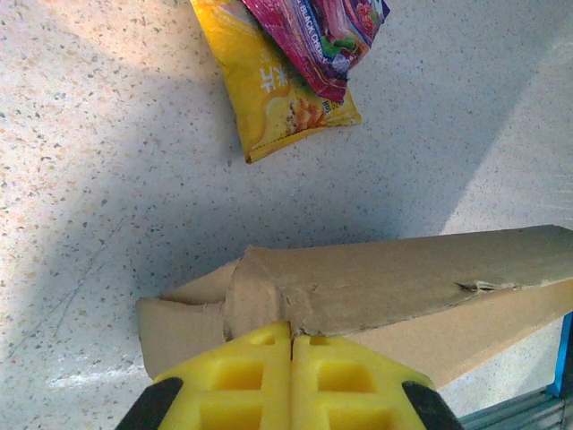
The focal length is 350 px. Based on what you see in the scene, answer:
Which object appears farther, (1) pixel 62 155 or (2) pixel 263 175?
(2) pixel 263 175

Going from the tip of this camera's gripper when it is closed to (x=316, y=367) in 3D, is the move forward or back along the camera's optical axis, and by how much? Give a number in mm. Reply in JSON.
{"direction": "back", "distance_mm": 24}

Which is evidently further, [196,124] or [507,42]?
[507,42]

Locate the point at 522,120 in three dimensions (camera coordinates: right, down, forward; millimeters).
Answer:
(349, -139, 509)

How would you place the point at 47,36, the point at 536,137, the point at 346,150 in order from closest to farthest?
the point at 47,36 → the point at 346,150 → the point at 536,137

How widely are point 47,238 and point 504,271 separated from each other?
261mm

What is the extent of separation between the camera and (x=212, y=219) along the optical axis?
0.904ft

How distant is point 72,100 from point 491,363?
0.63 meters

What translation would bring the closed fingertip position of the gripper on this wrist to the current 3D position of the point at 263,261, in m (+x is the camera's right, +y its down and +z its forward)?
(-0.009, -0.019, 0.022)

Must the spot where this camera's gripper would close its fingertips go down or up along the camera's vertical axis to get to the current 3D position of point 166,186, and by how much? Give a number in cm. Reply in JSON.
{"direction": "up", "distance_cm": 5.5}

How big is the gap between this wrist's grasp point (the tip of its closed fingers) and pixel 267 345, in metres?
0.02

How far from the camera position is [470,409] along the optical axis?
51.1cm

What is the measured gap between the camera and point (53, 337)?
226 millimetres

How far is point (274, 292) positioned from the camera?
0.10 metres

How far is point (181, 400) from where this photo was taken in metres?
0.06

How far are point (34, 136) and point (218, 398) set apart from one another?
0.731ft

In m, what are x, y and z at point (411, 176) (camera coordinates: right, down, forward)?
(0.141, -0.043, 0.393)

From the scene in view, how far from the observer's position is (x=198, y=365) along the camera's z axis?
0.07m

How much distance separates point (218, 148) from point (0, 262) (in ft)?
0.52

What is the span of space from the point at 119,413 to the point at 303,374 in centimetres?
25.3

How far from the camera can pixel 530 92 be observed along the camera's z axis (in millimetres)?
514

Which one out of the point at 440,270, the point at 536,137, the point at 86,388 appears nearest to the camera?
the point at 440,270

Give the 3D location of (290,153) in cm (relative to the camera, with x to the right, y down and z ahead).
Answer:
(0.4, -5.3, 30.7)

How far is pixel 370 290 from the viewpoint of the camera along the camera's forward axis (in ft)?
0.36

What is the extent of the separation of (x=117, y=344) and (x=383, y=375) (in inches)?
9.36

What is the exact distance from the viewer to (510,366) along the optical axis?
0.56 m

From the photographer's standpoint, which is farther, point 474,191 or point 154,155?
point 474,191
